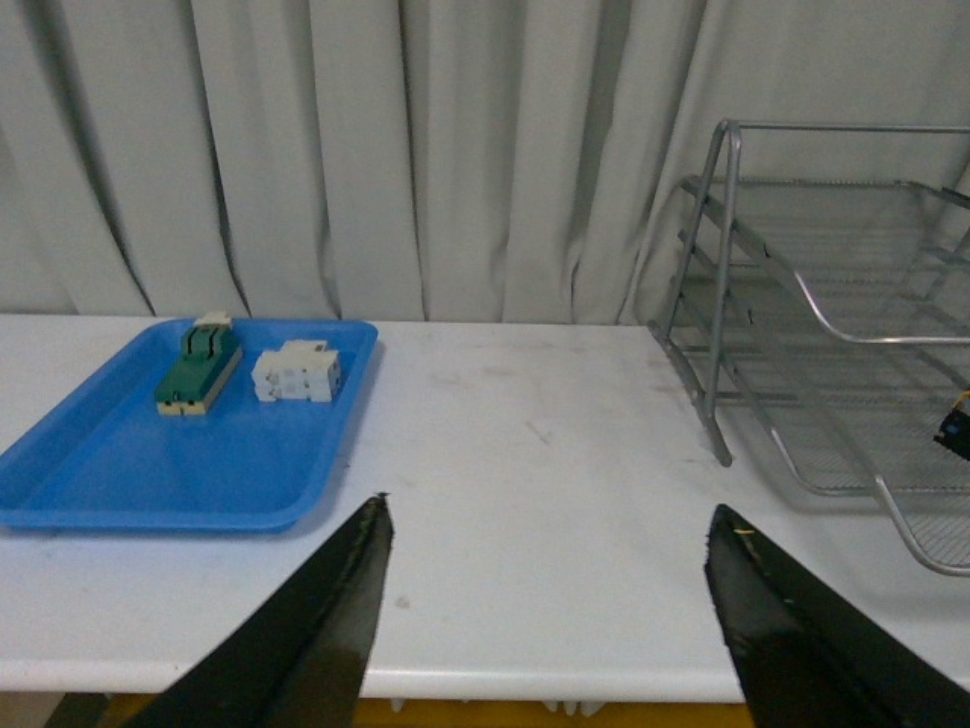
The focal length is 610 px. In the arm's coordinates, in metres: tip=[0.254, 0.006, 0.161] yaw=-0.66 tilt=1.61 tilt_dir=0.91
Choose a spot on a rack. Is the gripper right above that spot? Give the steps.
Rack: pixel (857, 340)
Where the gripper would land: below the picture
Offset right in the picture ≈ 0.236 m
Offset up in the picture ≈ 0.272 m
Picture right, in the arm's axes = (cos(yaw), sin(yaw)) = (cos(-0.66), sin(-0.66)) = (0.790, -0.613)
Picture up, in the arm's axes = (-sin(yaw), cos(yaw)) = (0.613, 0.790)
Move = offset right · picture right + offset up · picture up = 0.236 · (0.790, -0.613) + 0.272 · (0.613, 0.790) = (0.353, 0.070) m
New position = tip + move = (0.254, 0.006) + (0.353, 0.070) = (0.607, 0.076) m
Distance to move = √(0.353² + 0.070²) = 0.360 m
Lined up (within 0.02 m)? 0.360 ≥ 0.02, so no
